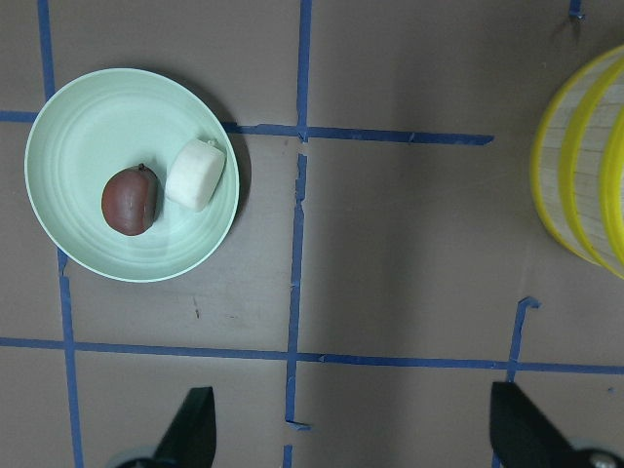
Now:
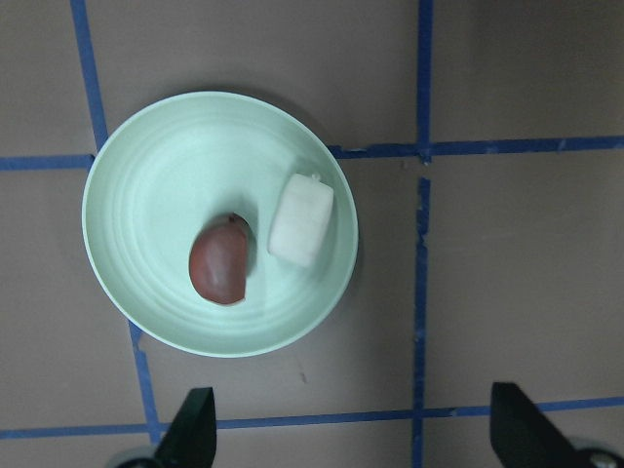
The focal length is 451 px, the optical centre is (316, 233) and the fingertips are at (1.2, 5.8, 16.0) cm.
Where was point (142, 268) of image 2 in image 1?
[71, 205]
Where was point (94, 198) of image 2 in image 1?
[36, 144]
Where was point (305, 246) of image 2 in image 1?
[191, 191]
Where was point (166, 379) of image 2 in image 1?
[83, 303]
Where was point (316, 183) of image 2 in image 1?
[209, 147]
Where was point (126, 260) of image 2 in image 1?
[58, 197]
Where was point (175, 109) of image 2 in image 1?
[104, 81]
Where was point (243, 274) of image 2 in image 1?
[144, 212]
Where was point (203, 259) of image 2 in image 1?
[113, 196]
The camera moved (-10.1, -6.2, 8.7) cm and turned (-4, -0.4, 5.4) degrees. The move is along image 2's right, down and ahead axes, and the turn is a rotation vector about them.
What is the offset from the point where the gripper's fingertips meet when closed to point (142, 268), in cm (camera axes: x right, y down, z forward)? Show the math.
Same point in image 1: (71, 205)
Lens distortion: small
Corrected for the turn = (71, 205) rotated by (4, 0.4, -5.4) degrees = (71, 197)
Shift in x = 71 - 142 = -71 px
Pixels from centre = 71 - 316 = -245 px
Depth = (focal length * move right - pixels from centre * move ahead) / shift = (451 * (-10.1) - (-245) * 8.7) / (-71) = (-4555.1 - (-2131.5)) / (-71) = -2423.6 / (-71) = 34.1 cm
Right of the camera = (x - centre x) * depth / focal length = (142 - 316) * 34.1 / 451 = -13.2 cm
Down from the camera = (y - centre y) * depth / focal length = (268 - 233) * 34.1 / 451 = 2.6 cm
From the fingertips = (right, down, depth) - fingertips = (-13.2, 2.6, 34.1) - (1.2, 5.8, 16.0) = (-14.4, -3.2, 18.1) cm
Between the fingers? no
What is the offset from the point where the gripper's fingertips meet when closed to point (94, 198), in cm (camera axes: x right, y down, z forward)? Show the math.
Same point in image 1: (36, 144)
Lens distortion: small
Corrected for the turn = (36, 144) rotated by (4, 0.4, -5.4) degrees = (28, 138)
Shift in x = 28 - 94 = -66 px
Pixels from centre = 28 - 316 = -288 px
Depth = (focal length * move right - pixels from centre * move ahead) / shift = (451 * (-10.1) - (-288) * 8.7) / (-66) = (-4555.1 - (-2505.6)) / (-66) = -2049.5 / (-66) = 31.1 cm
Right of the camera = (x - centre x) * depth / focal length = (94 - 316) * 31.1 / 451 = -15.3 cm
Down from the camera = (y - centre y) * depth / focal length = (198 - 233) * 31.1 / 451 = -2.4 cm
From the fingertips = (right, down, depth) - fingertips = (-15.3, -2.4, 31.1) - (1.2, 5.8, 16.0) = (-16.5, -8.2, 15.1) cm
Between the fingers? no
